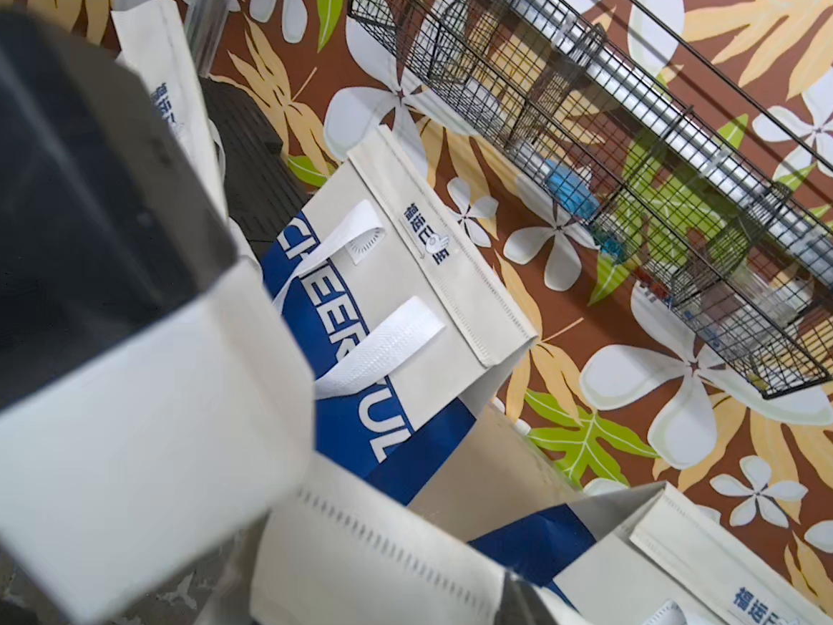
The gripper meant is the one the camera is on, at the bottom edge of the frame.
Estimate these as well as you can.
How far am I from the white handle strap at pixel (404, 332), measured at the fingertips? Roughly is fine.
19 centimeters

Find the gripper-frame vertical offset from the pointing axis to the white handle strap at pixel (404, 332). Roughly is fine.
3 centimeters down

